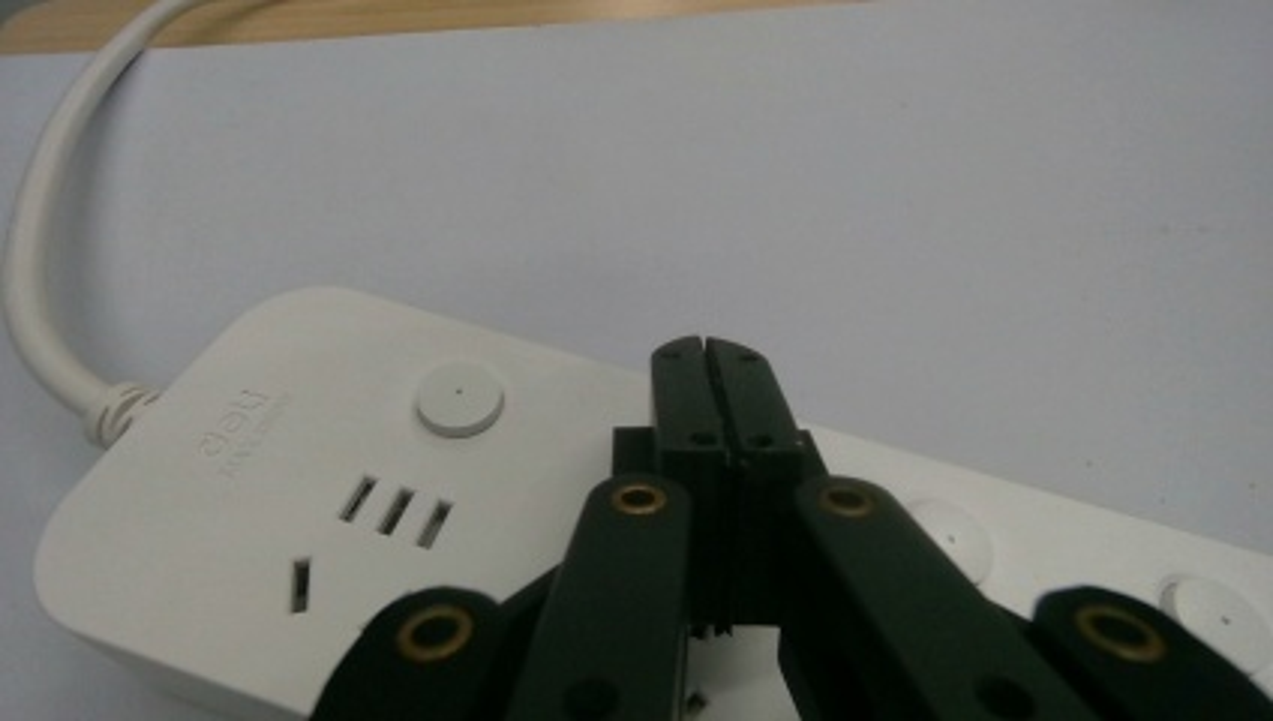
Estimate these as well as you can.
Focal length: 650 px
Which way, right or left, should you tell someone standing in front of the camera and facing it to turn so the socket is straight ahead? Right
If the socket were pushed sideways toward the image's nearest edge, would it go right or left? Left
If you rotated this photo by 180 degrees, would the socket be the higher of the two, compared with the round button near [457, 398]? Yes
Scanning this photo from top to bottom, which of the round button near [457, 398] or the socket do you reach last? The socket
